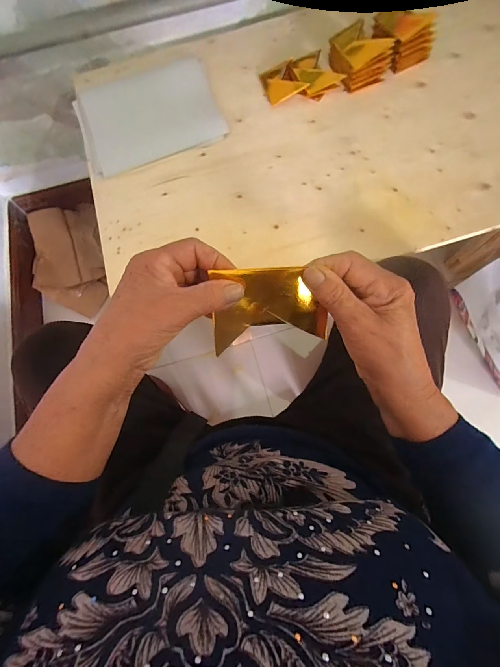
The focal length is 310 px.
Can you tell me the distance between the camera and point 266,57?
0.669 meters

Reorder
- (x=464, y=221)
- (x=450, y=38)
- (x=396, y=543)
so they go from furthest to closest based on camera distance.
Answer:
(x=450, y=38)
(x=464, y=221)
(x=396, y=543)

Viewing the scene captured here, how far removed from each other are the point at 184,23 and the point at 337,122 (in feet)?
1.390

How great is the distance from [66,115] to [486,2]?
1.031 metres

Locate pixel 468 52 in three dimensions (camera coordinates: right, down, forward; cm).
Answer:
(45.6, -58.5, 65.3)

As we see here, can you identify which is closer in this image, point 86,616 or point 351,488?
point 86,616

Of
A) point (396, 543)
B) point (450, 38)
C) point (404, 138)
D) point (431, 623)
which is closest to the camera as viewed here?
point (431, 623)

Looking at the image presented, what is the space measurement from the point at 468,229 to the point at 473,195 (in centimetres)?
7.8

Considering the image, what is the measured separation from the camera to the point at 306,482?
0.267 meters

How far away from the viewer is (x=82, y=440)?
0.738 ft

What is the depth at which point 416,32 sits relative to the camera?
1.946 feet

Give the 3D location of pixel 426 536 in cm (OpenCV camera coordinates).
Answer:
(11.8, 13.6, 21.0)

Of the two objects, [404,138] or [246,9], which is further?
[246,9]

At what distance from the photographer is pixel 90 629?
0.163m

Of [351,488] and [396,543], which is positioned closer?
[396,543]

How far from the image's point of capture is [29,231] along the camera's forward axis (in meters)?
1.012

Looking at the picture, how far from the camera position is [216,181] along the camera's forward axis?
1.883 feet

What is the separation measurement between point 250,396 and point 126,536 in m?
0.663

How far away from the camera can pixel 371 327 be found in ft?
0.724

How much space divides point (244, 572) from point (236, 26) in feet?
3.290

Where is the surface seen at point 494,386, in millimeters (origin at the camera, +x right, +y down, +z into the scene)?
(647, 139, 831)

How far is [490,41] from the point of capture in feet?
2.166

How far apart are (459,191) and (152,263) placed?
0.573 meters
